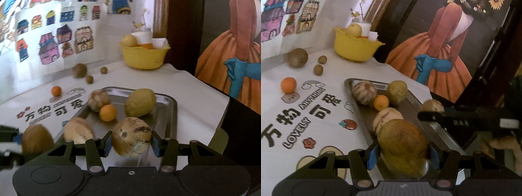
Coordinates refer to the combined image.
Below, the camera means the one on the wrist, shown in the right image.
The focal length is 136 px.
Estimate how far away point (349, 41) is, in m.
0.388
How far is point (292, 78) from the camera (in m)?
0.184
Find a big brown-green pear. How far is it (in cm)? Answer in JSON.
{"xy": [402, 146], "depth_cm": 12.7}
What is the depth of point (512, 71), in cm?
64.2
